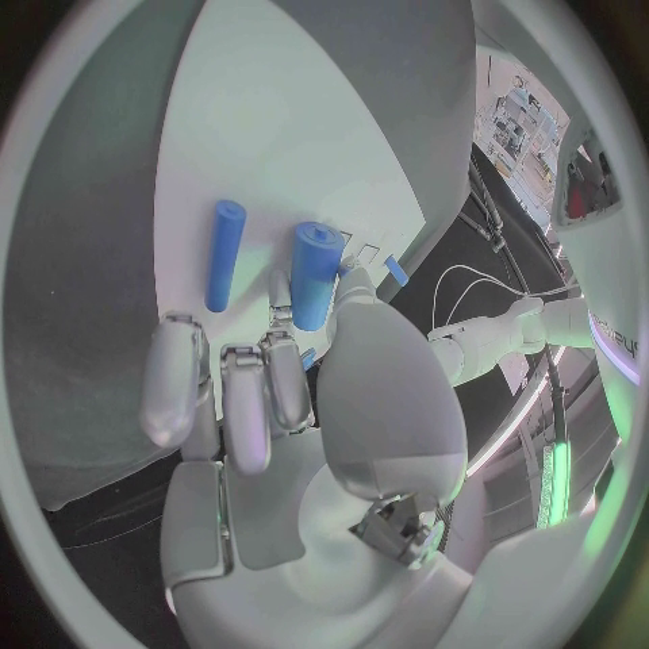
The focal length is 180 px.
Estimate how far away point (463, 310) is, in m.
0.621
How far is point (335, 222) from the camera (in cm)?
13.2
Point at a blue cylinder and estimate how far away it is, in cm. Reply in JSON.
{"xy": [229, 215], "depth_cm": 6.5}
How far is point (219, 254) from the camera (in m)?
0.073
